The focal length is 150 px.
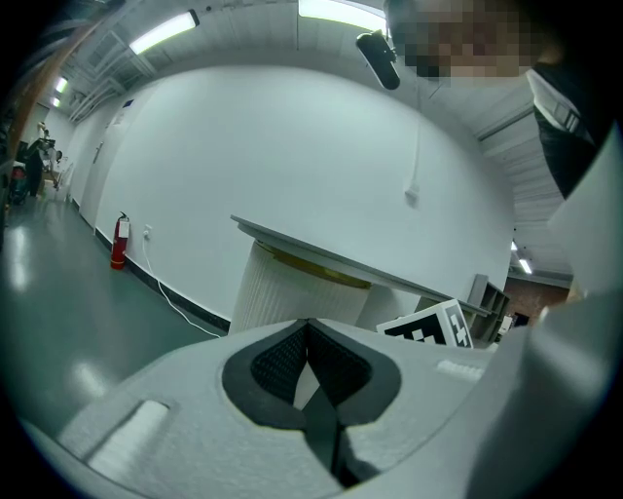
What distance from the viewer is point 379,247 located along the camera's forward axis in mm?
844

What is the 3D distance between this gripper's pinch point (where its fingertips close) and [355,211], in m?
0.812

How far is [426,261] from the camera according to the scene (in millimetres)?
860

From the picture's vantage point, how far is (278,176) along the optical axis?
32.02 inches

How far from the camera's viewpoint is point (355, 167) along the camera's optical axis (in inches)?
32.51

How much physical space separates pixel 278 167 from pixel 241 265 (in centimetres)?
62.8

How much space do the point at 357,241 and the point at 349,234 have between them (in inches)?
2.44

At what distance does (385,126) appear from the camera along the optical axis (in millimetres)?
824

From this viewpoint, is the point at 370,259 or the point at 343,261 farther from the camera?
the point at 370,259

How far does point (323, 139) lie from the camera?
2.672 ft

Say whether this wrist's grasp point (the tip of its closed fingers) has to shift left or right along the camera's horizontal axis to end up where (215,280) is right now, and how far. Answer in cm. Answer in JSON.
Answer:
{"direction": "left", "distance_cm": 60.2}

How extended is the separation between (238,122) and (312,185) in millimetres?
731

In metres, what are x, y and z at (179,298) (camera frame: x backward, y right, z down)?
(-0.791, -0.914, 0.359)

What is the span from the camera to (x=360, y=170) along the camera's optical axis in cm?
82.7

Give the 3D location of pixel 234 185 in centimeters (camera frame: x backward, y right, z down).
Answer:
(-80.3, -47.1, -37.8)

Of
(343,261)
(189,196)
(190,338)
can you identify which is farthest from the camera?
(189,196)

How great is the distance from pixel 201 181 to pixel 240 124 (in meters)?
0.482

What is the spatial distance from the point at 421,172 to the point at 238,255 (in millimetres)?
1360

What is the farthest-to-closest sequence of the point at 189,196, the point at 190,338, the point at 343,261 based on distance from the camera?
1. the point at 189,196
2. the point at 190,338
3. the point at 343,261

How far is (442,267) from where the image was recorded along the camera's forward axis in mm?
868

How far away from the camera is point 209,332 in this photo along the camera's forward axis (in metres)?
0.740

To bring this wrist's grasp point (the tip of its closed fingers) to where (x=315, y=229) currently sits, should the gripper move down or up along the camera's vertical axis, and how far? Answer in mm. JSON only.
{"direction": "up", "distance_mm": 154}

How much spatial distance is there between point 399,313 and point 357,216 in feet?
2.307

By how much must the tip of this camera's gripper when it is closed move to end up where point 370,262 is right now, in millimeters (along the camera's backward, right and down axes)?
(-736, 349, 39)

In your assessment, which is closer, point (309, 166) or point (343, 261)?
point (343, 261)

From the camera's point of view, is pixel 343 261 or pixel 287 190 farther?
pixel 287 190

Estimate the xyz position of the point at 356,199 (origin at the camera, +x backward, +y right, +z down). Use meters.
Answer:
(-0.831, 0.272, -0.286)
